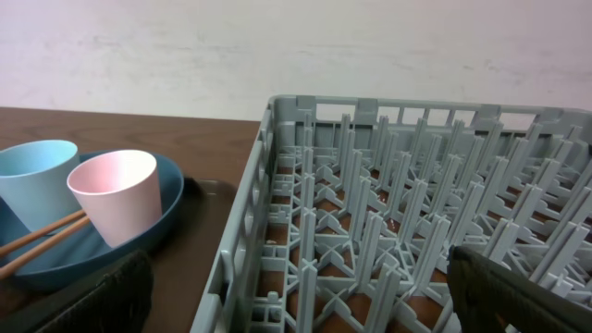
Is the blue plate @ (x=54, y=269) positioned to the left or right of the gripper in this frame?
Left, as far as I can tell.
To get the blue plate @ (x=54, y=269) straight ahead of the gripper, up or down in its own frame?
Move the gripper down.
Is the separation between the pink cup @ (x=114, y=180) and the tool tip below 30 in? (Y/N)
Y.
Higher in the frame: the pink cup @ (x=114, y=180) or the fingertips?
In the frame, the pink cup @ (x=114, y=180) appears higher than the fingertips.
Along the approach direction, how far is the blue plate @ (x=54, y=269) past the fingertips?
10 cm along the approach axis.
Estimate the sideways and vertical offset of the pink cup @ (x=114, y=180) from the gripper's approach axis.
It's 19 cm to the left and 7 cm down in the gripper's frame.
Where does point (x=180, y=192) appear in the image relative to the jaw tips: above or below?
Point (x=180, y=192) appears above the jaw tips in the image.
